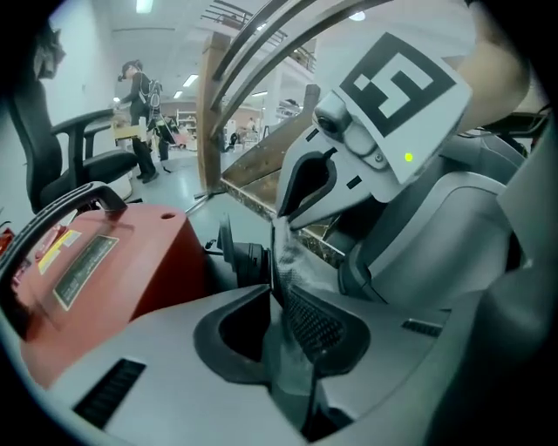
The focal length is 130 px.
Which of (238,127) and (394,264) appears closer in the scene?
(394,264)

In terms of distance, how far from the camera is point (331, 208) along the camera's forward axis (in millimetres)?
120

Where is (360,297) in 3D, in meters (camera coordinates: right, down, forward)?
(0.324, 0.301, 0.427)

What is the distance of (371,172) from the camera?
3.45 inches

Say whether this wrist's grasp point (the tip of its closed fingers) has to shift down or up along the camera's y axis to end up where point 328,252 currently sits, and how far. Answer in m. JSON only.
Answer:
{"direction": "down", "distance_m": 0.102}

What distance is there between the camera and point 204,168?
95.9cm

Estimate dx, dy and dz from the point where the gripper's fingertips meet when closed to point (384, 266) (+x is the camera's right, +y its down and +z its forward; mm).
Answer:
(335, 92, 238)

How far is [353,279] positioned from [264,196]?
64.5 cm

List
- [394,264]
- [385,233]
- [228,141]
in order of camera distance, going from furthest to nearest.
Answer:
1. [228,141]
2. [385,233]
3. [394,264]

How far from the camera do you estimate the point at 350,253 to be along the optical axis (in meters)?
0.552

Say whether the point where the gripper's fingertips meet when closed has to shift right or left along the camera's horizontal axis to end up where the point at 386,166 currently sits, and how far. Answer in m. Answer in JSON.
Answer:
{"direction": "right", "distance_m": 0.071}

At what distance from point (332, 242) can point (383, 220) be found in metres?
0.364

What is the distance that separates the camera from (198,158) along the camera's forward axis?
980 mm

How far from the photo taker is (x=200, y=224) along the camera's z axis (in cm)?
74.7

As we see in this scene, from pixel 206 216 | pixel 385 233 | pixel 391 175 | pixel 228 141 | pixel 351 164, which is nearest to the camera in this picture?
pixel 391 175

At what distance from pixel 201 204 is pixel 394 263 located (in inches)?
45.50

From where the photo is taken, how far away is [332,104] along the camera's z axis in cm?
7.3

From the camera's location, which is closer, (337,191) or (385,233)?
(337,191)

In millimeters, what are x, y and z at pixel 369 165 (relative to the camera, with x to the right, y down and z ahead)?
(71, -43, 87)

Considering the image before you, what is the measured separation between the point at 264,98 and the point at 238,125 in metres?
1.378

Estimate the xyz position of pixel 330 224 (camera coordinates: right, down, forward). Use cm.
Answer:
(24.0, 1.4, 58.5)

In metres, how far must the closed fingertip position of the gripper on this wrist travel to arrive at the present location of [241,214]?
0.824

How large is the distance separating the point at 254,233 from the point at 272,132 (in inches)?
21.81

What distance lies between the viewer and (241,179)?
0.914 m

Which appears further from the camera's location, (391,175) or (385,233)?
(385,233)

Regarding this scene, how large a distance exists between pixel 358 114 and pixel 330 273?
661mm

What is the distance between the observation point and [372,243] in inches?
17.34
